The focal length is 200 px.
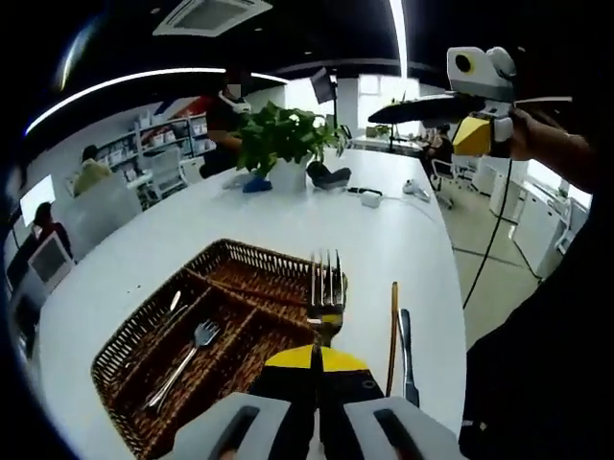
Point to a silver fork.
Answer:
[324, 305]

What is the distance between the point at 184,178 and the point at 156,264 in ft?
8.344

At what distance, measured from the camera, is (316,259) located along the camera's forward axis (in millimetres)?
382

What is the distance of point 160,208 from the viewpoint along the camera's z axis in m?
0.690

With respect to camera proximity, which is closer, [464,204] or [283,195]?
[283,195]

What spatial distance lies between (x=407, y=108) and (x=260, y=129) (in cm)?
48.9

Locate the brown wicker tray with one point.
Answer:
(144,331)

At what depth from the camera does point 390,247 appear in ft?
1.340

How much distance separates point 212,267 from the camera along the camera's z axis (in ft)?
1.134

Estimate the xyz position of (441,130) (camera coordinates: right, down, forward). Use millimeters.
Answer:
(1656, -1623, 2027)

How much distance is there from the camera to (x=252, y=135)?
1.738 ft

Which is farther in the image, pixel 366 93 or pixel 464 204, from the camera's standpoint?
pixel 366 93

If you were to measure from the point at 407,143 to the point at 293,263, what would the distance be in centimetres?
319.1

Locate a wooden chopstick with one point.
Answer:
[393,324]

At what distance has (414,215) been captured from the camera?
53.6 cm

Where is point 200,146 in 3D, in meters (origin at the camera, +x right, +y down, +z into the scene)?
(-3.116, -2.720, 4.099)

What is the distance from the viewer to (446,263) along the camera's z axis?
0.360m

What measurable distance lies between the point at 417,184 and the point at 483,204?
321.5 cm

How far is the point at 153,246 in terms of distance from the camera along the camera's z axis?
43.3 centimetres

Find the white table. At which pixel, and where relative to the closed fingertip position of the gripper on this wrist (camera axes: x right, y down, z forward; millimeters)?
(384,230), offset (156, -98, 340)

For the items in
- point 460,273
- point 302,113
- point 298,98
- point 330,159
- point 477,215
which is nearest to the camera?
point 302,113
